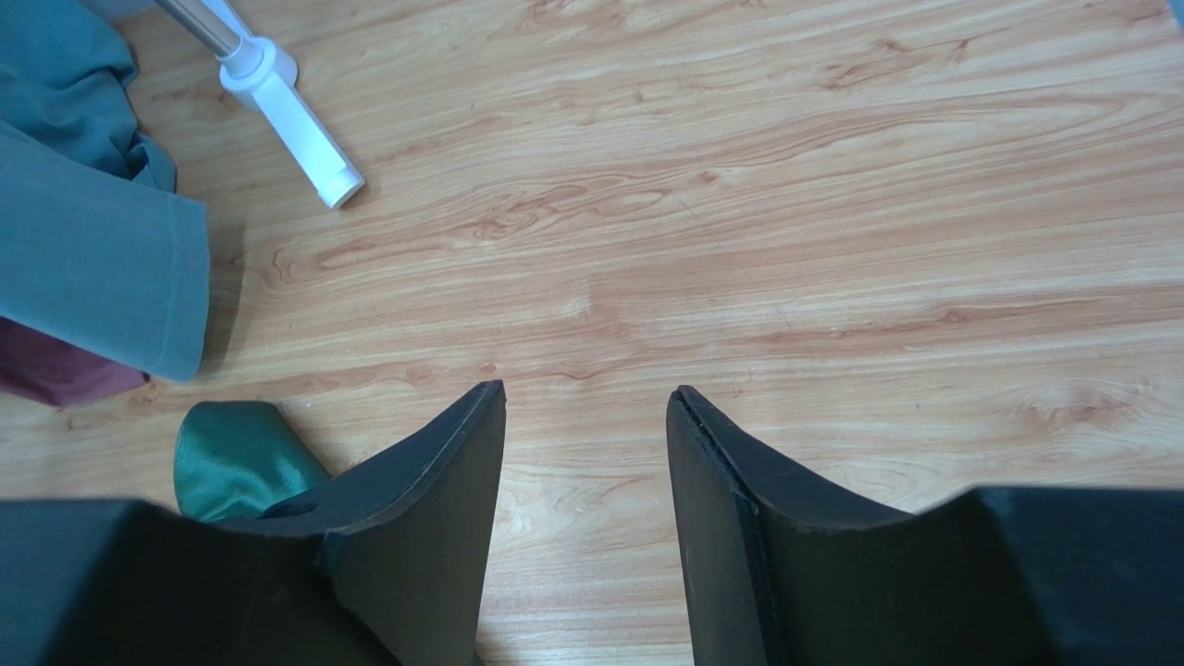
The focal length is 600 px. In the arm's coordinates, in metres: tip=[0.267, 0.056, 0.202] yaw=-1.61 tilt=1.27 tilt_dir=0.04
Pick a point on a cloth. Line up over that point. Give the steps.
Cloth: at (244, 463)
Where the gripper would land: (680, 489)
Gap right in the image ≈ -0.254 m
Gap up in the image ≈ 0.020 m
Image right, in the arm's axes = (cos(yaw), sin(yaw)) = (cos(-1.61), sin(-1.61)) = (-0.039, -0.999)
Image up, in the arm's axes = (-sin(yaw), cos(yaw)) = (0.999, -0.039)
Move = gap right · image right + gap up · image up = -0.254 · (-0.039, -0.999) + 0.020 · (0.999, -0.039) = (0.030, 0.253) m
New position = tip + move = (0.267, 0.056) + (0.030, 0.253) = (0.297, 0.309) m
Length of the move = √(0.030² + 0.253²) = 0.255 m
Already lined up (within 0.02 m)? 0.255 ≥ 0.02, so no
